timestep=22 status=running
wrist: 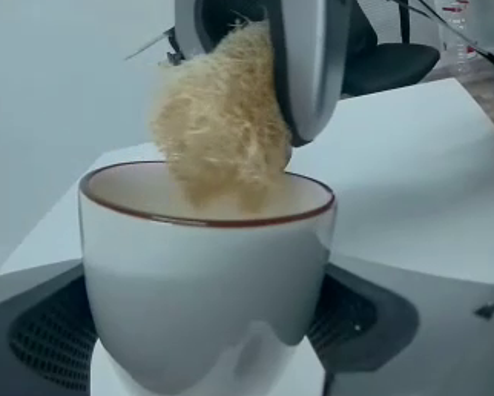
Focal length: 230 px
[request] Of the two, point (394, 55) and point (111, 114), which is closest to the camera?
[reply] point (394, 55)
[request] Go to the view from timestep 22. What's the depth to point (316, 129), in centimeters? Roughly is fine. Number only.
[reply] 10
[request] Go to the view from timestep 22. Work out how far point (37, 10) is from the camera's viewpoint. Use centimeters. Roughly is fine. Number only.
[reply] 80
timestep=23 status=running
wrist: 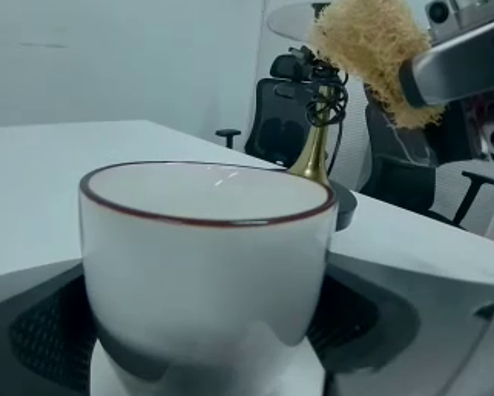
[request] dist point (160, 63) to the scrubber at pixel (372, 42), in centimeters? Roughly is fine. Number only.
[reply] 170
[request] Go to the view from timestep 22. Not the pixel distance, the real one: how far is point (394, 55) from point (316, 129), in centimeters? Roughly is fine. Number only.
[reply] 135
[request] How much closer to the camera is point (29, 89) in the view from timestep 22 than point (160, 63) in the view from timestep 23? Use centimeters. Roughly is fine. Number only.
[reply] 48
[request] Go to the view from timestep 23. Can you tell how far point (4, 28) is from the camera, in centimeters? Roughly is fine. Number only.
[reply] 54
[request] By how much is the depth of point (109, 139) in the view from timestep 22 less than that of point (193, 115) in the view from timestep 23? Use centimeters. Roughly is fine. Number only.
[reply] 38
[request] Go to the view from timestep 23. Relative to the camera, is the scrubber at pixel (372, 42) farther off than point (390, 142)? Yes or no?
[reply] no
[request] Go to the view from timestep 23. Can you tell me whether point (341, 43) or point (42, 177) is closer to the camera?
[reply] point (341, 43)
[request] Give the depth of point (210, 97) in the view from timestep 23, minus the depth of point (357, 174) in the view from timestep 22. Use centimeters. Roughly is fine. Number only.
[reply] 166
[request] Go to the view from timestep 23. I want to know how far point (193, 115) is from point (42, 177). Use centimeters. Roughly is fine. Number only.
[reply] 178
